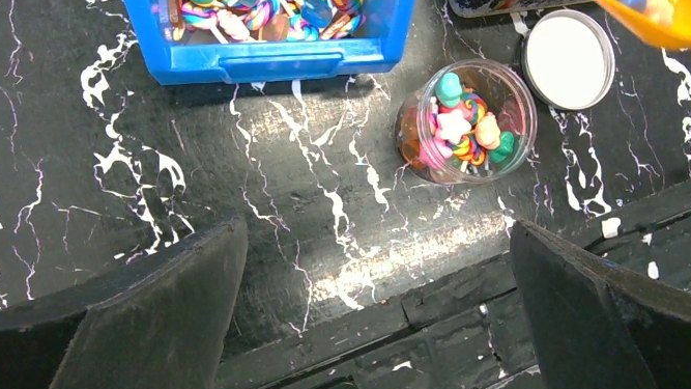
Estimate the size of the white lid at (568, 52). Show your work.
Actual size ≈ 8.5 cm
Opposite edges: (568, 9), (568, 109)
Size in the image = 109 - 9 = 100 px
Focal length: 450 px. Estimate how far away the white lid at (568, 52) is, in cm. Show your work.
Distance = focal length · actual size / size in the image = 450 · 8.5 / 100 = 38.2 cm
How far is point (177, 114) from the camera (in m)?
0.31
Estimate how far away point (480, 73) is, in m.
0.32
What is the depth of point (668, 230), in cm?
40.6
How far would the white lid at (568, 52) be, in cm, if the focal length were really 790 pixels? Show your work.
Distance = focal length · actual size / size in the image = 790 · 8.5 / 100 = 67.2 cm
